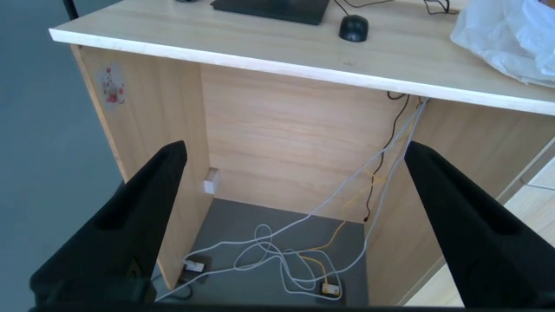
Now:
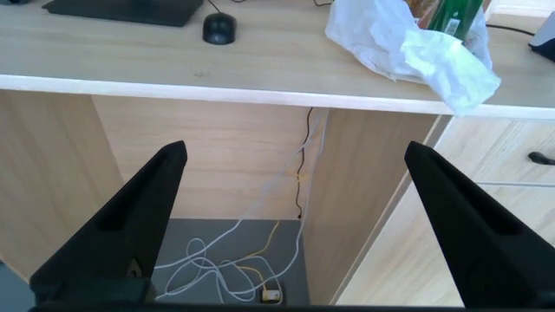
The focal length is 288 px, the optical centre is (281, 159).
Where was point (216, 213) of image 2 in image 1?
[284, 204]
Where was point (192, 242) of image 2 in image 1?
[260, 227]
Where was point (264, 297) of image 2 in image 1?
[324, 290]
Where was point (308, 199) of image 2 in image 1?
[378, 203]
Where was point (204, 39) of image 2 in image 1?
[340, 36]
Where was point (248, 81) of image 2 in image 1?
[389, 73]
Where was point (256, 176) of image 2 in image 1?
[330, 173]
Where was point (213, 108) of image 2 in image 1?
[305, 104]
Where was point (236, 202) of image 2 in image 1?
[306, 196]
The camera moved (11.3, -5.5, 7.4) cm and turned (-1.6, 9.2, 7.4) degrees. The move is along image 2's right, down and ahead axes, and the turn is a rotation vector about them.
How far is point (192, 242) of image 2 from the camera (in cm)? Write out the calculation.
Same point in image 1: (260, 227)
Lens distortion: small
Corrected for the turn = (260, 227) rotated by (1.6, -9.2, -7.4) degrees = (222, 225)
Shift in x = 222 - 192 = 30 px
Pixels from centre = 222 - 281 = -59 px
Depth = (focal length * move right - pixels from centre * move ahead) / shift = (288 * 11.3 - (-59) * 7.4) / 30 = (3254.4 - (-436.6)) / 30 = 3691 / 30 = 123.0 cm
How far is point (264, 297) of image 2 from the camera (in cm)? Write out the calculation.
Same point in image 1: (324, 290)
Lens distortion: small
Corrected for the turn = (324, 290) rotated by (1.6, -9.2, -7.4) degrees = (293, 275)
Shift in x = 293 - 264 = 29 px
Pixels from centre = 293 - 281 = 12 px
Depth = (focal length * move right - pixels from centre * move ahead) / shift = (288 * 11.3 - 12 * 7.4) / 29 = (3254.4 - 88.8) / 29 = 3165.6 / 29 = 109.2 cm
